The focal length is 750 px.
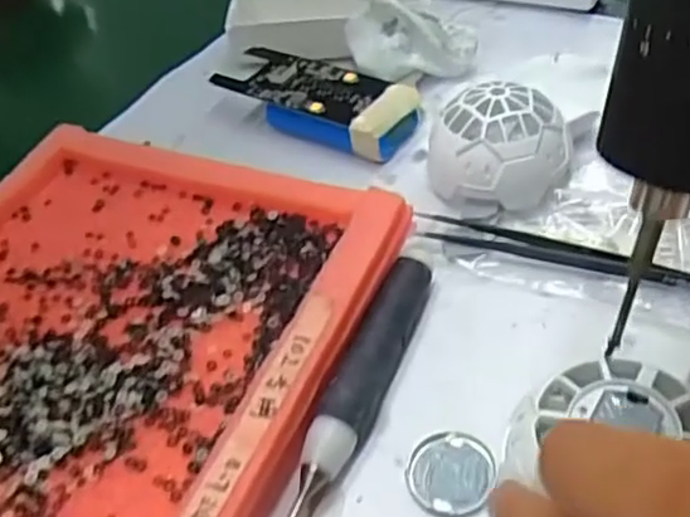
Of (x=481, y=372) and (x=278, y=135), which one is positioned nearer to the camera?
(x=481, y=372)

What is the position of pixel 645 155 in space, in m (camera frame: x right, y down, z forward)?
(0.061, -0.021, 0.148)

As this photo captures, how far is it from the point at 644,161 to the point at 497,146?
0.499 ft

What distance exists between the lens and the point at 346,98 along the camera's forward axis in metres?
0.355

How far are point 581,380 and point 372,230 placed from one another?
95 mm

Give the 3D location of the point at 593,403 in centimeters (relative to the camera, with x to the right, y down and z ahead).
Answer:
(6.7, 3.9, 19.9)

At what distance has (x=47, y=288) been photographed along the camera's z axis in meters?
0.301

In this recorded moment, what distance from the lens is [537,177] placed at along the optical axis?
305 mm

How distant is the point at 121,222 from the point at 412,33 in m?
0.172

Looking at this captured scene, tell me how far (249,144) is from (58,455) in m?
0.180

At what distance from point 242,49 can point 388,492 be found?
26.3cm

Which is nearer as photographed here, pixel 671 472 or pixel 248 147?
pixel 671 472

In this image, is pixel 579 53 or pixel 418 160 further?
pixel 579 53

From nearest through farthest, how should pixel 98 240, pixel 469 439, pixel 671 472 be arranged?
pixel 671 472, pixel 469 439, pixel 98 240

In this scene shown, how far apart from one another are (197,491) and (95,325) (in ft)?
0.314

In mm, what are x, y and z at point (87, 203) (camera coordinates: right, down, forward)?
(-110, -24, 329)

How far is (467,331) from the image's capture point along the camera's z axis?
275mm

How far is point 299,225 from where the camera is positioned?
0.293 meters

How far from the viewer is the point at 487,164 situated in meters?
0.302

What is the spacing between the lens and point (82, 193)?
0.336 meters

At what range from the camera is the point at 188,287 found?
0.932 feet

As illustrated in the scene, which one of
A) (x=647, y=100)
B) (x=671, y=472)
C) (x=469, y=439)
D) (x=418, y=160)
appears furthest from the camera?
(x=418, y=160)

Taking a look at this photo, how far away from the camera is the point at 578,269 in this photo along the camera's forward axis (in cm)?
28.4
